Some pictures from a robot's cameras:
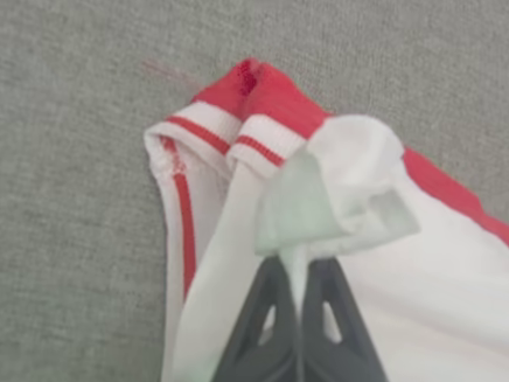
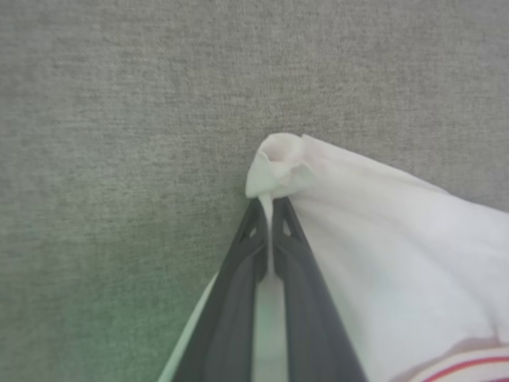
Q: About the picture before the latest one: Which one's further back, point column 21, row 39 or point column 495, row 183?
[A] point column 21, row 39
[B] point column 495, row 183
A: B
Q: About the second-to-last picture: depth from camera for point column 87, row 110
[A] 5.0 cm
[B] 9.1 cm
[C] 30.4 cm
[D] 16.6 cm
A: D
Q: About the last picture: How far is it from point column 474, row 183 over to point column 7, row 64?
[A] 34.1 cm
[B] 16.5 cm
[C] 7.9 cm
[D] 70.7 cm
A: B
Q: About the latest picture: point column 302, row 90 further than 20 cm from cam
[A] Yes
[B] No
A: B
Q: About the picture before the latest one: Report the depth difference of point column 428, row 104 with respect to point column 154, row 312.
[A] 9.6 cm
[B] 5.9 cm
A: B
